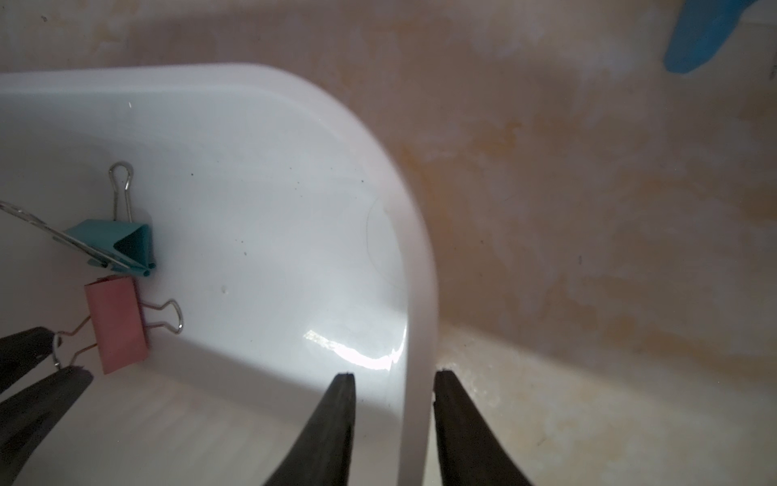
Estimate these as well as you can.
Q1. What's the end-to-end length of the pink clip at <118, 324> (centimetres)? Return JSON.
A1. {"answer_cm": 5.4}

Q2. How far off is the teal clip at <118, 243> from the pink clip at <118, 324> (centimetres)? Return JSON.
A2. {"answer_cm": 4.9}

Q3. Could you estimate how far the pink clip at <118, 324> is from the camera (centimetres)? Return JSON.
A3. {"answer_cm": 17.0}

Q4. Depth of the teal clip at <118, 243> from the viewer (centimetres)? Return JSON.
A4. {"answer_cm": 16.0}

